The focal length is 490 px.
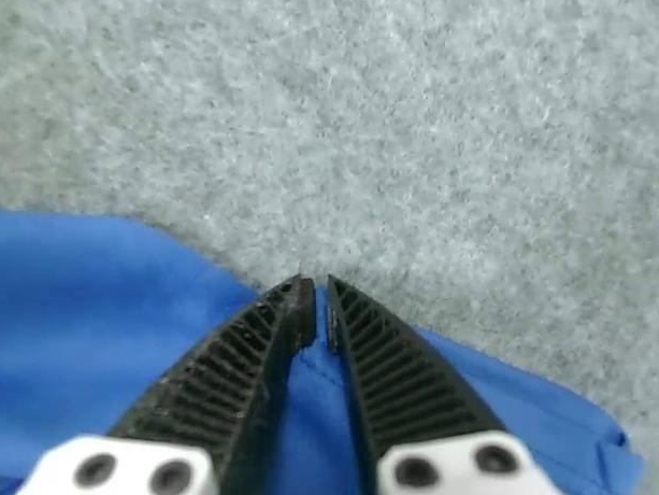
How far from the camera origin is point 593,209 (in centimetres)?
13.5

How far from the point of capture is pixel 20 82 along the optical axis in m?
0.116

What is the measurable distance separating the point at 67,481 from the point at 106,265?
5.5cm

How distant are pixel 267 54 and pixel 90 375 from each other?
0.089m

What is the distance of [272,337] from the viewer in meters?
0.109

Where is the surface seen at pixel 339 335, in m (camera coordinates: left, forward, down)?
(-0.002, 0.115, 0.021)

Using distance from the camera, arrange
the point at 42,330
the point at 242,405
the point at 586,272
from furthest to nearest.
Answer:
the point at 586,272
the point at 42,330
the point at 242,405

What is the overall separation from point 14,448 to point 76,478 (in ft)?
0.182

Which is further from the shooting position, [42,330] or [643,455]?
[643,455]

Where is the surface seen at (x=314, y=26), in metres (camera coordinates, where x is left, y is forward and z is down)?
(0.004, 0.122, -0.056)

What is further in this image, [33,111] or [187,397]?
[33,111]

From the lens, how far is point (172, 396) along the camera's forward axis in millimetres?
92

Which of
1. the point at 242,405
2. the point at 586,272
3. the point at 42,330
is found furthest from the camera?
the point at 586,272

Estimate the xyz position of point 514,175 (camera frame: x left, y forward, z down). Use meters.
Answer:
(-0.050, 0.131, -0.019)

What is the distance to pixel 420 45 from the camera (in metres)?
0.125

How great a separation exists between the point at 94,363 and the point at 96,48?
0.248 ft

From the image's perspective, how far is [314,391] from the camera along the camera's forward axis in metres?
0.125

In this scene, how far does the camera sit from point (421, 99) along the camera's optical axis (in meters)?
0.126

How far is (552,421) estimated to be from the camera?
127 millimetres

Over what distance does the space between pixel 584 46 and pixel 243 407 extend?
4.92 inches

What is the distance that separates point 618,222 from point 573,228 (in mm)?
14

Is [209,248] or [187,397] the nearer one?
[187,397]

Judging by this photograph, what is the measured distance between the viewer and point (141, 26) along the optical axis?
118mm
